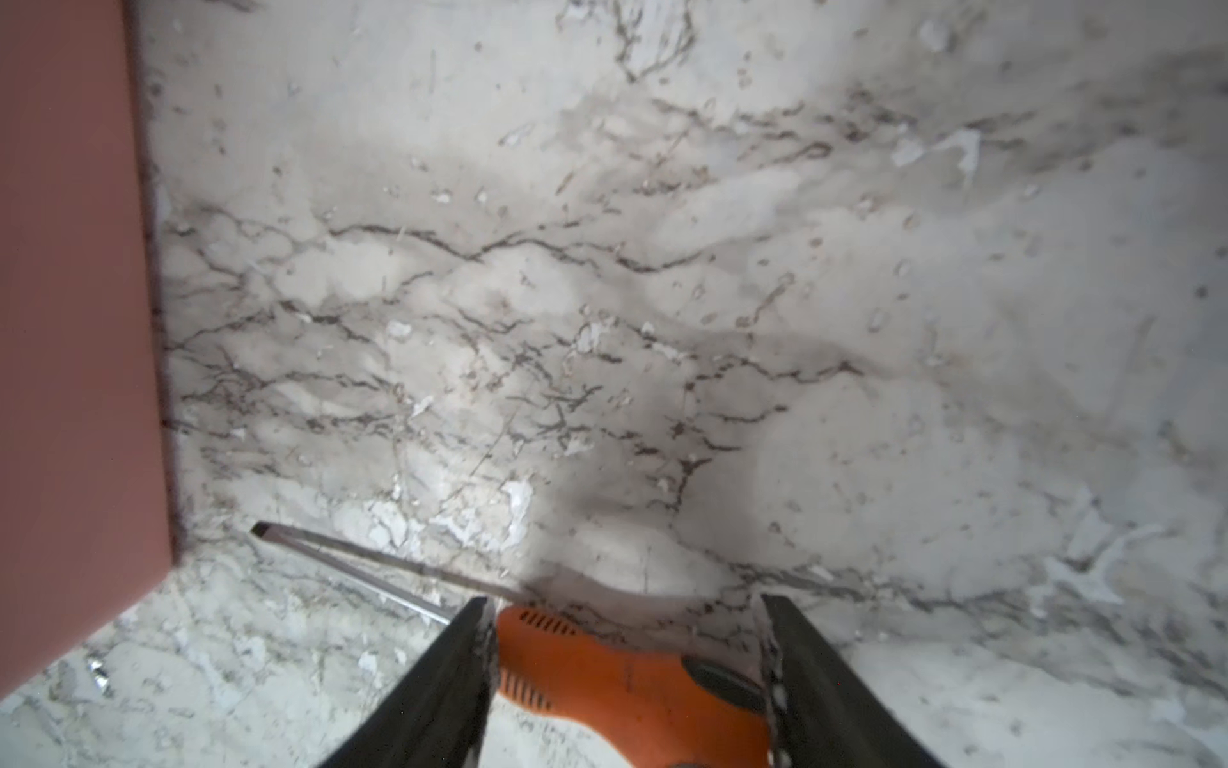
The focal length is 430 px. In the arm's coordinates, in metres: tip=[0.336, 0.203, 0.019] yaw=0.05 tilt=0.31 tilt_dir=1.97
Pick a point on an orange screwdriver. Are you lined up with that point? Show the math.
Orange screwdriver: pixel (675, 710)
Going straight down, the gripper lands at: (623, 593)
Gap right in the picture ≈ 0.013 m
Gap up in the picture ≈ -0.008 m
Picture right, in the arm's axes = (cos(yaw), sin(yaw)) = (cos(0.05), sin(0.05)) = (0.999, 0.050)
Picture up, in the arm's axes = (-sin(yaw), cos(yaw)) = (-0.050, 0.999)
Move = gap right × picture right + gap up × picture up = 0.013 × (0.999, 0.050) + (-0.008) × (-0.050, 0.999) = (0.013, -0.007) m
Goal = tip + move = (0.336, 0.203) + (0.013, -0.007) = (0.349, 0.196) m
Length of the move = √(0.013² + (-0.007)²) = 0.015 m
Lined up (within 0.02 m)? 0.015 < 0.02, so yes
